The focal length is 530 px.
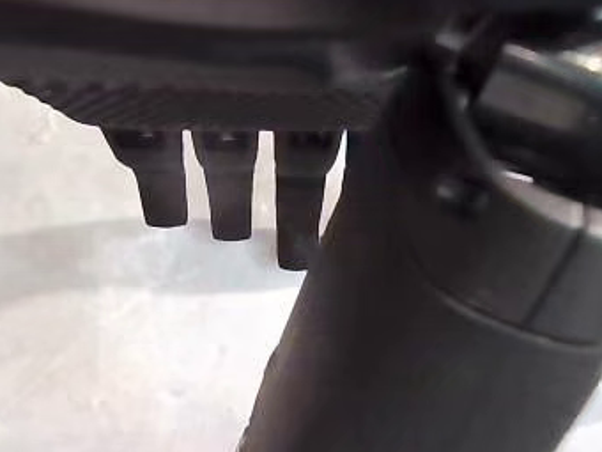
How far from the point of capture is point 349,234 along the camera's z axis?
0.063 m

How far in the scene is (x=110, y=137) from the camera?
12.8cm

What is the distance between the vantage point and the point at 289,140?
4.62 inches

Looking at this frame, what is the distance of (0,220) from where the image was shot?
209 millimetres

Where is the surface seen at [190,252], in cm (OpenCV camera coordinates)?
(-4.1, 1.0, 19.9)

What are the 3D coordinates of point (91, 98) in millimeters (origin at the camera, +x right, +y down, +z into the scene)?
(-29, -17, 75)

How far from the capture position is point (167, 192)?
0.488ft

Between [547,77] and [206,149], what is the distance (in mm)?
86

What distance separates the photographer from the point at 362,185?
2.48 inches

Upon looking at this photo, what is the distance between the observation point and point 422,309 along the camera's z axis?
0.185 ft

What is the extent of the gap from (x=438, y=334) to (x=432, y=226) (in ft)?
0.039

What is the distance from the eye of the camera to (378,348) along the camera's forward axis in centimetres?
6.0

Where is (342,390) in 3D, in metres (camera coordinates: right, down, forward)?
(0.005, 0.020, 0.064)

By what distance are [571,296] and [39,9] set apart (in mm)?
57

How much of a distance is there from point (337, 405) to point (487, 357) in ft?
0.064

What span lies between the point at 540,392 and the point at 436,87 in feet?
0.114

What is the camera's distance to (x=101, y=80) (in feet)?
0.211

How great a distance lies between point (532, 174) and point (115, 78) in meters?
0.046
